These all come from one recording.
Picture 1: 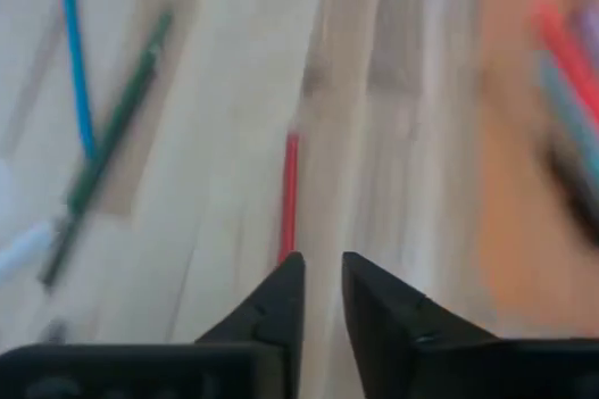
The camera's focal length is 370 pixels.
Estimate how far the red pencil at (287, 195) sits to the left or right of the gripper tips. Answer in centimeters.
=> left: 1.0
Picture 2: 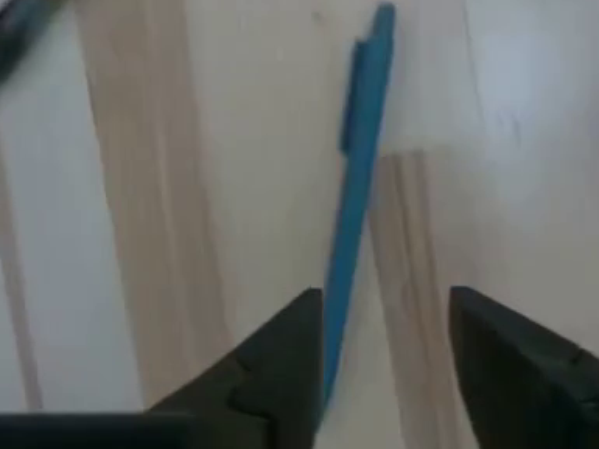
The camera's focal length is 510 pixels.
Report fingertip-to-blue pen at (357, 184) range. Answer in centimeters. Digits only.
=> 7.0
